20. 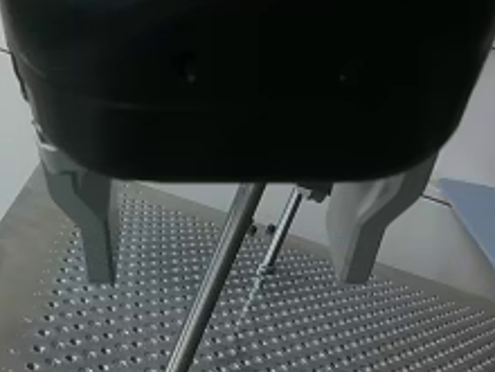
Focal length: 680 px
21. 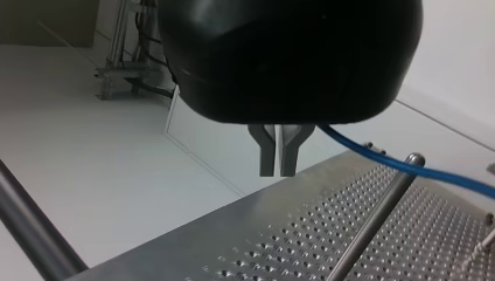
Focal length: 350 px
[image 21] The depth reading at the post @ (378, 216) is 10.2 inches.
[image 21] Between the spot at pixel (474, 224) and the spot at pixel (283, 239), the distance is 15.3 inches.
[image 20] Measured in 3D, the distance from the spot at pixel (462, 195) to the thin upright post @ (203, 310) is 44.0 inches.
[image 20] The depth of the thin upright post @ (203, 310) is 13.2 inches.
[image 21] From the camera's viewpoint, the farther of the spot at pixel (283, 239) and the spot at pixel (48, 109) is the spot at pixel (48, 109).
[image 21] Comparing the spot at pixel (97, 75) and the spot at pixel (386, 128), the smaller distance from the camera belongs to the spot at pixel (386, 128).
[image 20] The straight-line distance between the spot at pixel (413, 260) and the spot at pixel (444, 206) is 4.7 inches.
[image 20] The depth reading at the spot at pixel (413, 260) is 53.8 inches.
